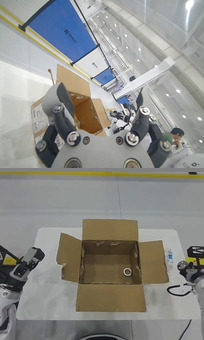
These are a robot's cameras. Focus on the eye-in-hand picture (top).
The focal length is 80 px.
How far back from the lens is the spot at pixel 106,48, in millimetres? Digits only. 6644
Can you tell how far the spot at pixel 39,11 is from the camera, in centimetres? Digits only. 136.3
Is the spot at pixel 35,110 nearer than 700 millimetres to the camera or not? Yes
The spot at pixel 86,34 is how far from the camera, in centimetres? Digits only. 204.2
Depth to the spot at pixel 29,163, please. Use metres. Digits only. 0.229
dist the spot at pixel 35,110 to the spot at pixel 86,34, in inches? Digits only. 87.7
